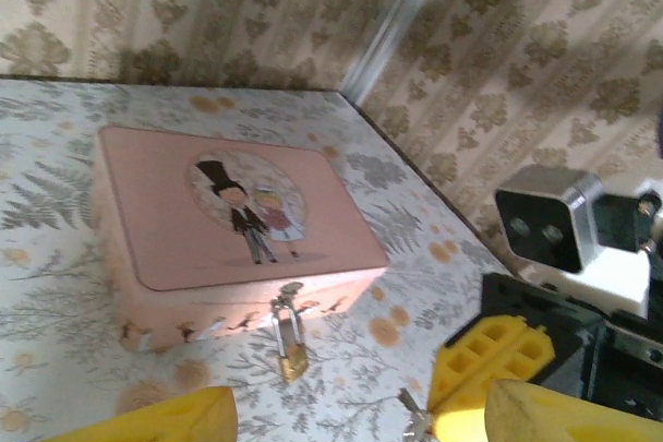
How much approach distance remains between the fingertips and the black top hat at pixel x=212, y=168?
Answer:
Around 31.6 centimeters
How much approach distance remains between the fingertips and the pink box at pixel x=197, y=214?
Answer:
Around 25.6 centimeters
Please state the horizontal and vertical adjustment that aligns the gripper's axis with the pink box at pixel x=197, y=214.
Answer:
Left: 13.0 centimeters; down: 5.5 centimeters
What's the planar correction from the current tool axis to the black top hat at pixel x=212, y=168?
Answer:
Left: 13.3 centimeters; down: 3.3 centimeters
